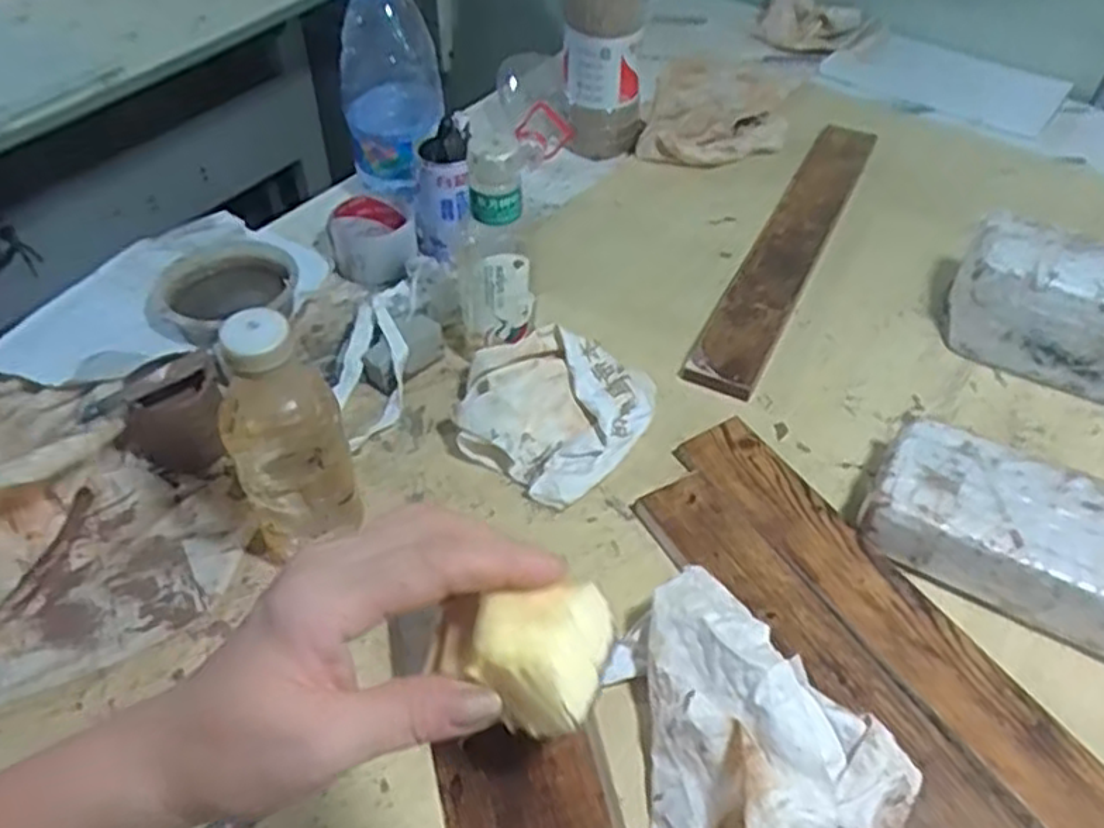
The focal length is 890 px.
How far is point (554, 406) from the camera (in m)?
0.682
